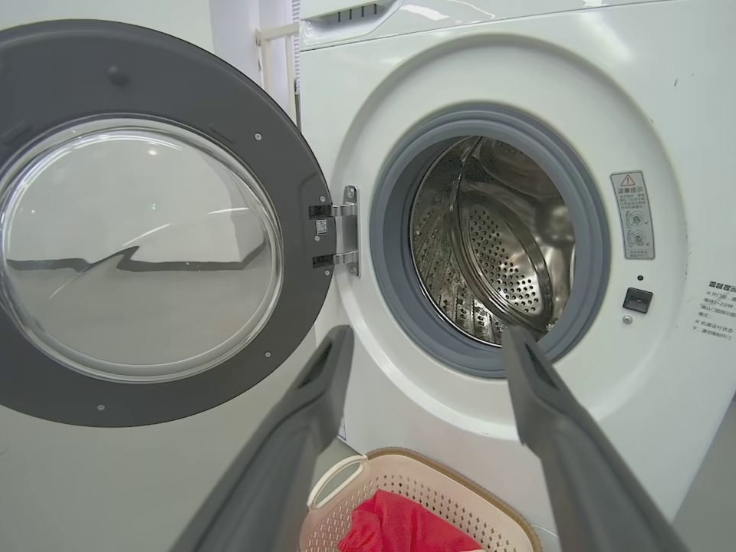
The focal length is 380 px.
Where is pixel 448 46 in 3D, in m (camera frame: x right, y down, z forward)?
(0.084, -0.244, 0.388)

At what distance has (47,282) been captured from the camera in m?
0.392

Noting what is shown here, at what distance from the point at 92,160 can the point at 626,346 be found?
552 mm

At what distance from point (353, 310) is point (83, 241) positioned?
0.353 m

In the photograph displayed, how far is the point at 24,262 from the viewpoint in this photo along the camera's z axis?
14.84 inches

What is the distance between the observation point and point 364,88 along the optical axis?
0.481 meters

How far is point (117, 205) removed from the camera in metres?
0.401

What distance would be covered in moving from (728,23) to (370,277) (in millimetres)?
480

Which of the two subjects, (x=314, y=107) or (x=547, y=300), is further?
(x=547, y=300)

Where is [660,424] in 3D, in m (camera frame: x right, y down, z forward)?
(0.275, 0.141, 0.322)

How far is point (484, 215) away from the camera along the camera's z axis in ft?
2.509

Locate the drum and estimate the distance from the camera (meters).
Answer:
(493, 237), 0.772 meters

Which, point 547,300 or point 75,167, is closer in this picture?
point 75,167

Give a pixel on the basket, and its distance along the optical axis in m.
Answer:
(401, 475), 0.576 m

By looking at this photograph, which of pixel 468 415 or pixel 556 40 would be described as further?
pixel 468 415

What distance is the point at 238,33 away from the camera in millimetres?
1490

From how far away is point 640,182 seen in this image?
0.990 ft

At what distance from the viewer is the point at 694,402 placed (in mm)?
298

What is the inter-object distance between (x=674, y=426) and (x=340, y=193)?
49.0 centimetres
